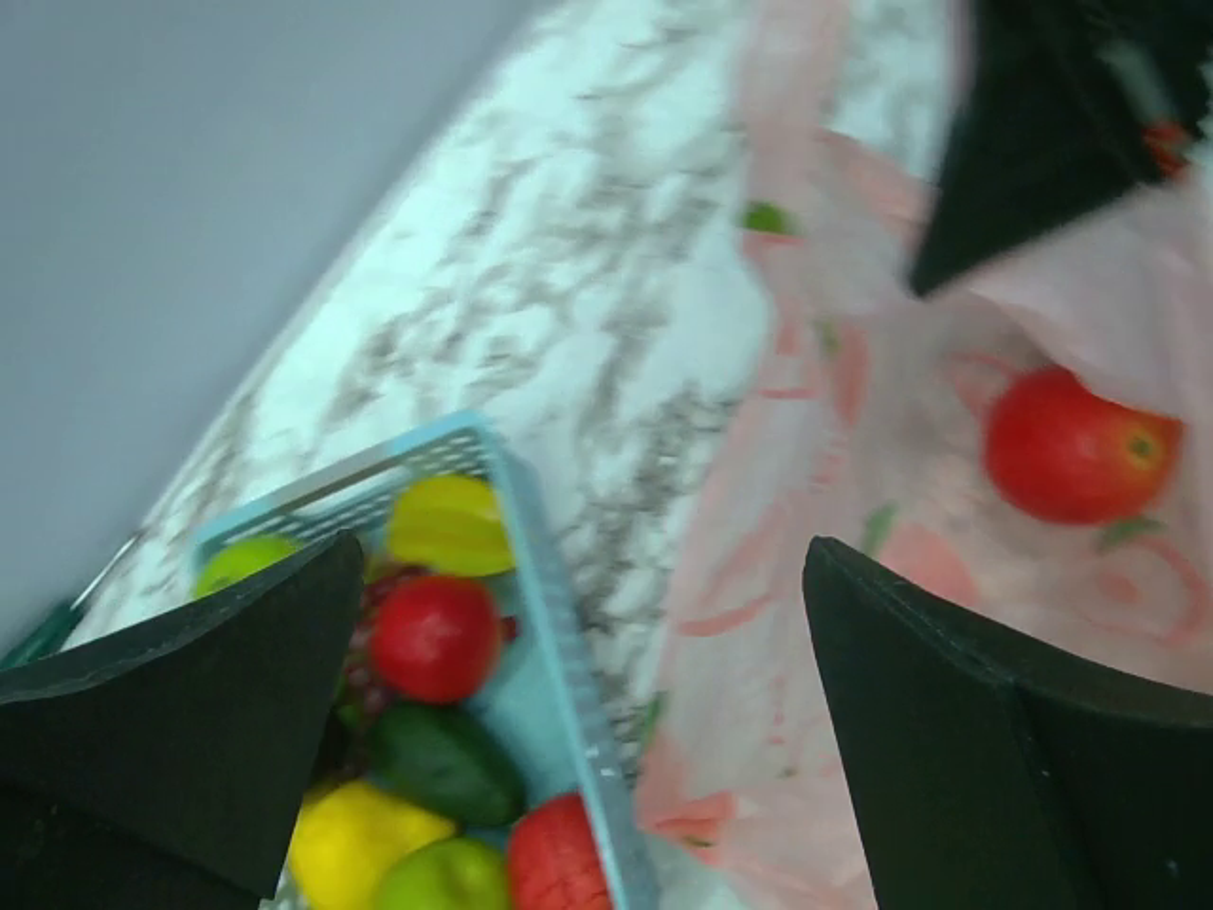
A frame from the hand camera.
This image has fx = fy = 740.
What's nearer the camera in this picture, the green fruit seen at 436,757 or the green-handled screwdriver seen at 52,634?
the green fruit

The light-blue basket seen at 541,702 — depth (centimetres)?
approximately 44.8 cm

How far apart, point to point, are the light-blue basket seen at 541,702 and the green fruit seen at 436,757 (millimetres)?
approximately 71 mm

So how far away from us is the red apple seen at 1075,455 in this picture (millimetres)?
approximately 345 mm

